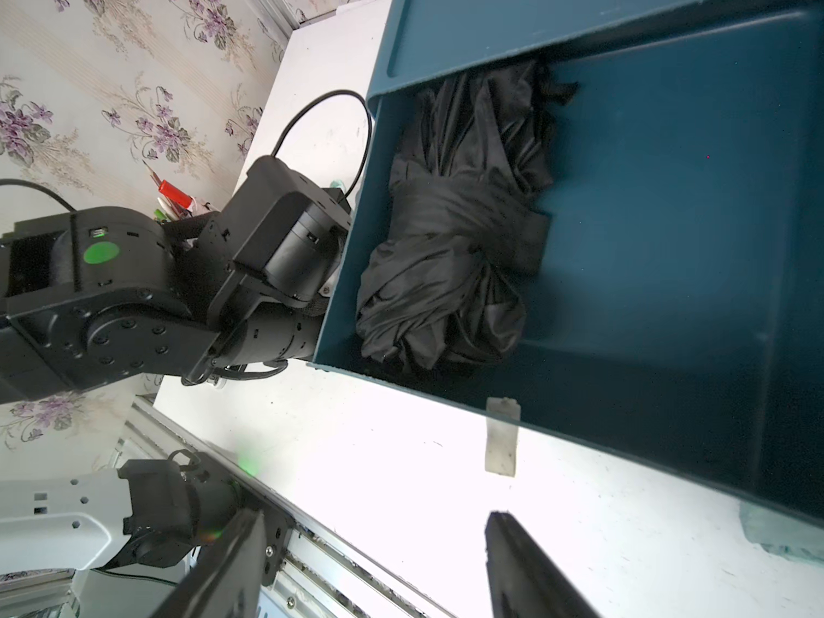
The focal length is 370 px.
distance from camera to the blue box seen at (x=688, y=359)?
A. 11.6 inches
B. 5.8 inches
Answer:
B
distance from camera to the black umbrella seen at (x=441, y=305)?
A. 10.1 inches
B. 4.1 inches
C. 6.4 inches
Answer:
C
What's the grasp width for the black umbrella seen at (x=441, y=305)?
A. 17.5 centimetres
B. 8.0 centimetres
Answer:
B
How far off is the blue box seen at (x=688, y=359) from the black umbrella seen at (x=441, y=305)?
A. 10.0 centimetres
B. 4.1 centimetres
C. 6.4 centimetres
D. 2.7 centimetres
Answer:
A
